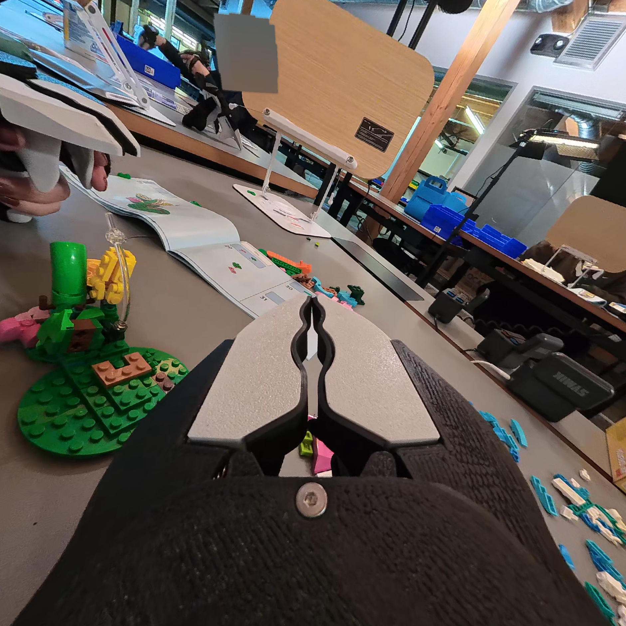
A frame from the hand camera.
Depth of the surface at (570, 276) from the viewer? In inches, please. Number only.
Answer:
58.3
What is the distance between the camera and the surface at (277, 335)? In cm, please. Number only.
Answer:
9.8
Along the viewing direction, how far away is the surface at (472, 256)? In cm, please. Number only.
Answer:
157.1
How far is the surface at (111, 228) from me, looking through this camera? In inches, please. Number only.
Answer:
10.5
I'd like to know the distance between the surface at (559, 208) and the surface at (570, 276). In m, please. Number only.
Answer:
2.170
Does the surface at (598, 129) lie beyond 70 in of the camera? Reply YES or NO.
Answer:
YES
